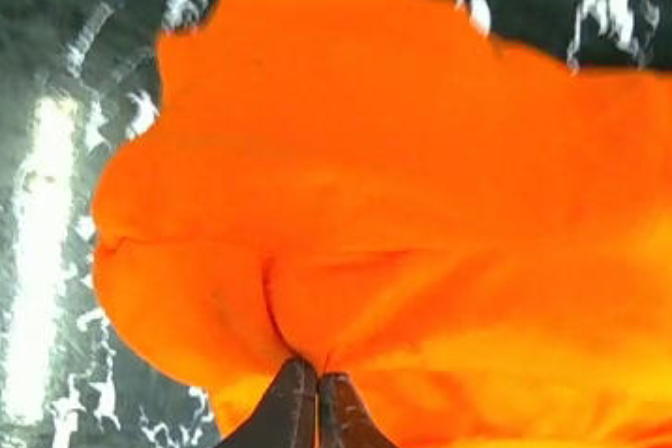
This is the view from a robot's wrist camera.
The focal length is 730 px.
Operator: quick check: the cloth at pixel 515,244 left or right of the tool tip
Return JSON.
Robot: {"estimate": "right"}
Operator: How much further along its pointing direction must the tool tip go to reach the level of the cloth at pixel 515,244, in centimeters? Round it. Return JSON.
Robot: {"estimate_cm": 10}
